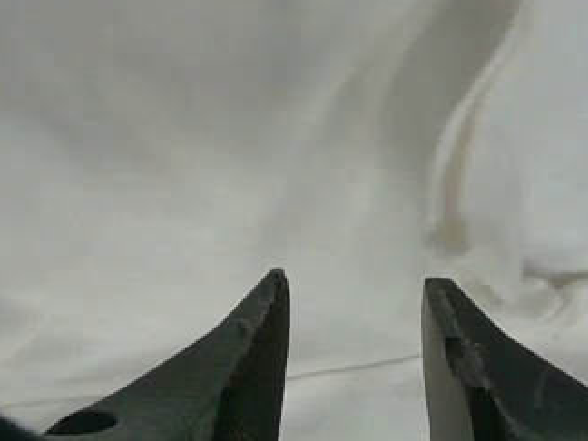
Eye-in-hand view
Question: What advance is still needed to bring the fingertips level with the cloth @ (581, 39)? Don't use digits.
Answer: Three inches

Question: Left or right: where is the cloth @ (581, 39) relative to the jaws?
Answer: Right

